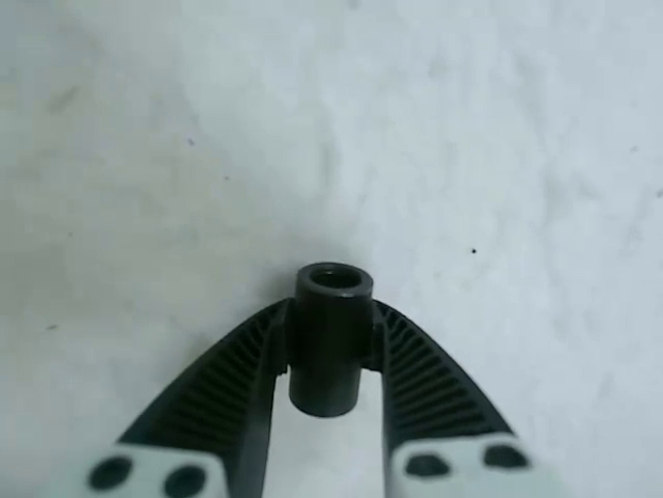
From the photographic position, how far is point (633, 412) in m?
0.16

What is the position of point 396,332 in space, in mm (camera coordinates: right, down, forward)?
(13, 20, 113)

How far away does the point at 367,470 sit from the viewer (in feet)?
0.51

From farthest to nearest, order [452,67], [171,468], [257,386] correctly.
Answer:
[452,67]
[257,386]
[171,468]

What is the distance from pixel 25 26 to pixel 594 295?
0.571ft

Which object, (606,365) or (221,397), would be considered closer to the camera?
(221,397)

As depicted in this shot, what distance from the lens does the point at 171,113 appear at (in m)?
0.12

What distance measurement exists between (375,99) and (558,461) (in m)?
0.14

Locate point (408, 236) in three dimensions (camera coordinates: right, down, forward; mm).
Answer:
(19, -4, 136)

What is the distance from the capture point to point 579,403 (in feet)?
0.51

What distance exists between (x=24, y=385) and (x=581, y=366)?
172mm

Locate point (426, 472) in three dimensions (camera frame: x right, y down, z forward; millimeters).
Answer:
(14, 36, 76)

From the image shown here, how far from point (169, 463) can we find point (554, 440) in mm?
134

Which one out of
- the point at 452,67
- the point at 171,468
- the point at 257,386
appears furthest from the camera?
the point at 452,67

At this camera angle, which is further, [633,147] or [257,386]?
[633,147]

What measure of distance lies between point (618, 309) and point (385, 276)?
0.08 metres

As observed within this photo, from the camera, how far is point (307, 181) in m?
0.13

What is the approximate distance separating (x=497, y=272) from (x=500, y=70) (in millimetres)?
57

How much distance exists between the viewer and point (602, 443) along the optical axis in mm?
162

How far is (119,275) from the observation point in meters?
0.13

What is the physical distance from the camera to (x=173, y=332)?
0.447ft

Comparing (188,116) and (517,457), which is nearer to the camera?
(517,457)

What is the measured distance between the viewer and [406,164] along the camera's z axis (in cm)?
13.0
